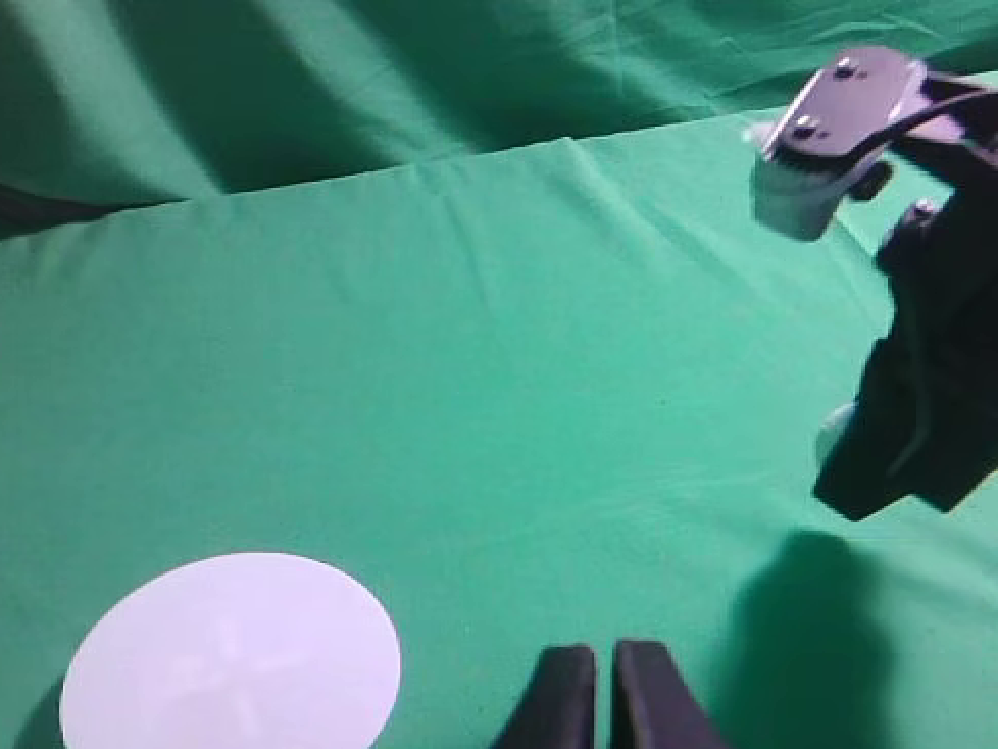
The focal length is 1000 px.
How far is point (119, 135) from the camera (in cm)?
63.9
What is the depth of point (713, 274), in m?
0.577
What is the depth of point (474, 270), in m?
0.592
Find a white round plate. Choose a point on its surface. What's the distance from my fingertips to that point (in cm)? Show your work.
Where the fingertips would meet: at (608, 720), depth ≈ 12.0 cm
White round plate: at (229, 686), depth ≈ 37.2 cm
Forward = object depth - fingertip depth = 37.2 - 12.0 = 25.2 cm
Right of the fingertips ≈ -13.5 cm
Down from the fingertips ≈ 5.3 cm
Distance = √(forward² + right² + down²) = √(25.2² + (-13.5)² + 5.3²) = 29.1 cm
